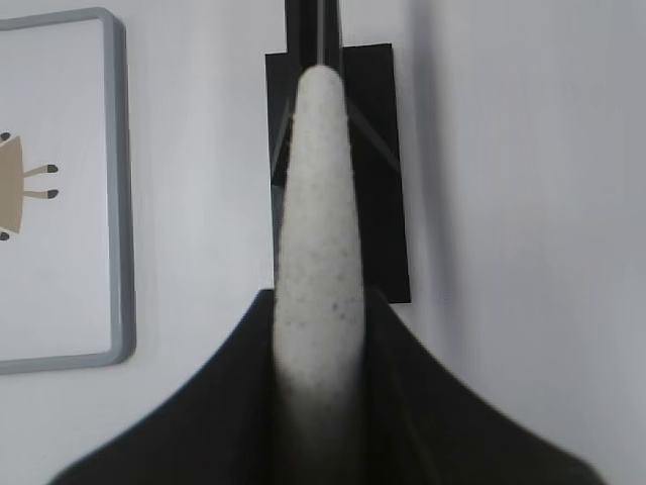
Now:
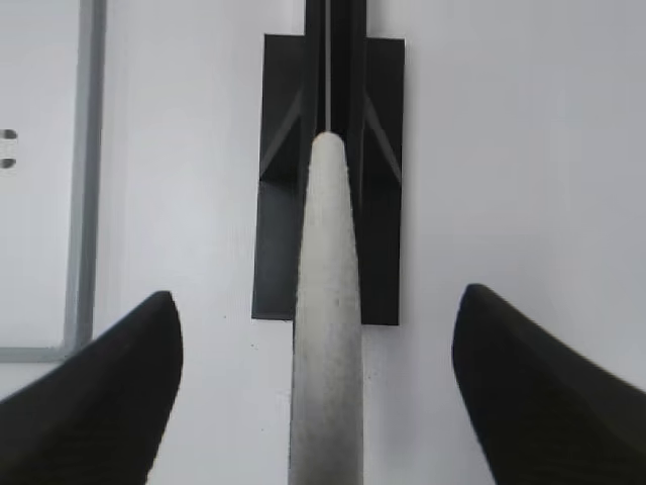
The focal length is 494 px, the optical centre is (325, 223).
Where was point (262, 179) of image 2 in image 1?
[273, 182]
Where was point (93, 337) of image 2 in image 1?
[138, 341]
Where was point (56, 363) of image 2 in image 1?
[107, 366]
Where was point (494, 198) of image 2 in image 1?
[490, 178]
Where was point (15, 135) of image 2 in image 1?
[56, 169]
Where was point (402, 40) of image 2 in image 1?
[389, 44]
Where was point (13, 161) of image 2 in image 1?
[57, 191]
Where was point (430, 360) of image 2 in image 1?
[445, 334]
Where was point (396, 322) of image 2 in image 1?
[408, 299]
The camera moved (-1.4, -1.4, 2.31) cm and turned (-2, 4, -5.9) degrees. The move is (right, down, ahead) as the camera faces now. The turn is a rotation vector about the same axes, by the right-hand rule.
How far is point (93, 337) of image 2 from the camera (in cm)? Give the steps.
Match in image 1: (138, 341)
Lens distortion: small
Corrected for the turn = (138, 341) rotated by (2, -4, 5.9) degrees = (88, 304)
Shift in y = 304 - 337 = -33 px
Pixels from centre = 304 - 223 = 81 px
Depth = (focal length * move down - pixels from centre * move ahead) / shift = (494 * (-1.4) - 81 * 2.31) / (-33) = (-691.6 - 187.11) / (-33) = -878.71 / (-33) = 26.6 cm
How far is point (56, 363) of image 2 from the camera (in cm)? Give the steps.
Match in image 1: (107, 366)
Lens distortion: small
Corrected for the turn = (107, 366) rotated by (2, -4, 5.9) degrees = (53, 327)
Shift in y = 327 - 363 = -36 px
Pixels from centre = 327 - 223 = 104 px
Depth = (focal length * move down - pixels from centre * move ahead) / shift = (494 * (-1.4) - 104 * 2.31) / (-36) = (-691.6 - 240.24) / (-36) = -931.84 / (-36) = 25.9 cm
